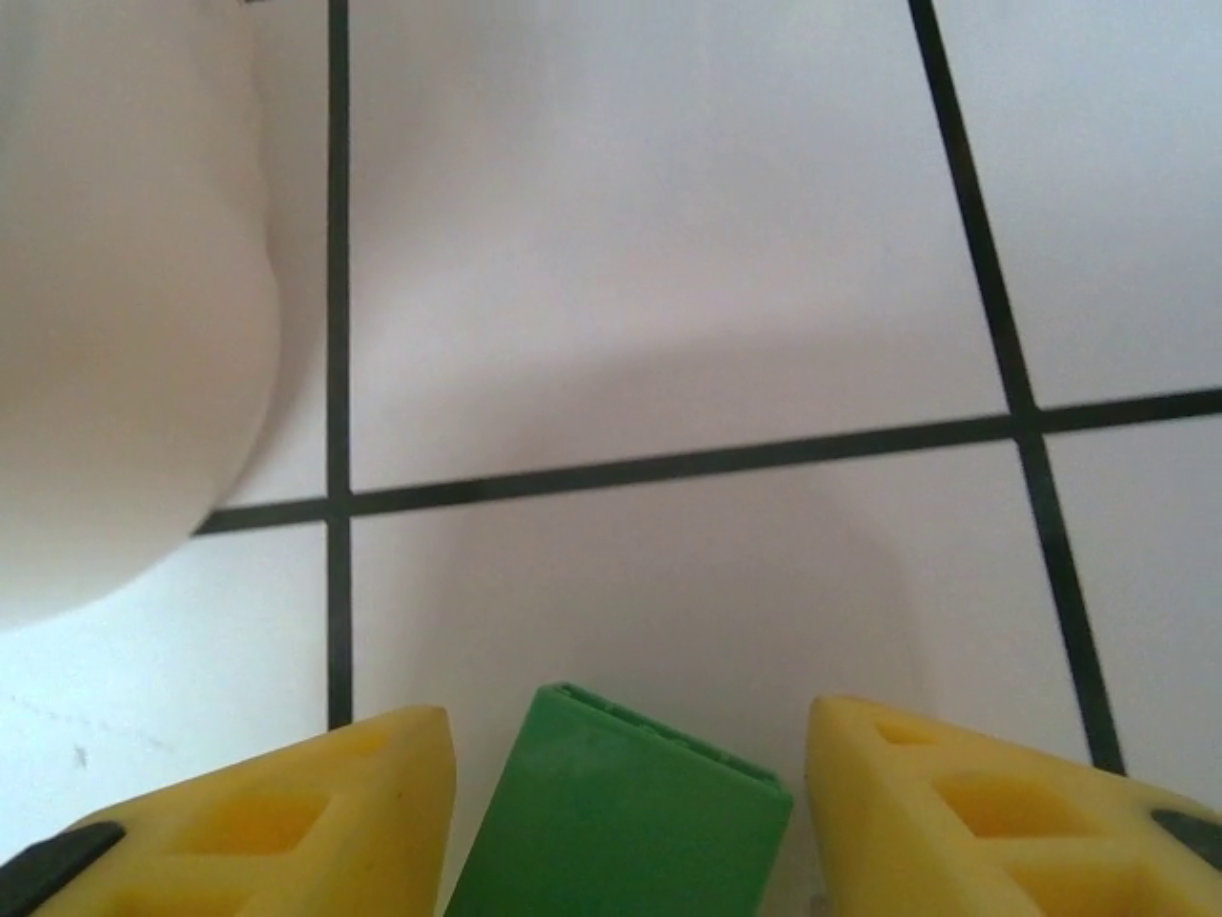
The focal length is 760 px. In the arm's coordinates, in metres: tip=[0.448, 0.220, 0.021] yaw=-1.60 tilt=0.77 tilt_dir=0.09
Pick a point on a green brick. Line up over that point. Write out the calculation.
Green brick: at (621, 820)
Where the gripper would land: (627, 745)
Error right in the image ≈ 0.000 m
Error up in the image ≈ -0.007 m
Image right, in the arm's axes = (cos(yaw), sin(yaw)) = (cos(-1.60), sin(-1.60)) = (-0.029, -1.000)
Image up, in the arm's axes = (-sin(yaw), cos(yaw)) = (1.000, -0.029)
Move = error right · image right + error up · image up = 0.000 · (-0.029, -1.000) + (-0.007) · (1.000, -0.029) = (-0.007, 0.000) m
New position = tip + move = (0.448, 0.220) + (-0.007, 0.000) = (0.441, 0.220) m
Length of the move = √((-0.007)² + 0.000²) = 0.007 m
Lined up already (within 0.02 m)? 0.007 < 0.02, so yes
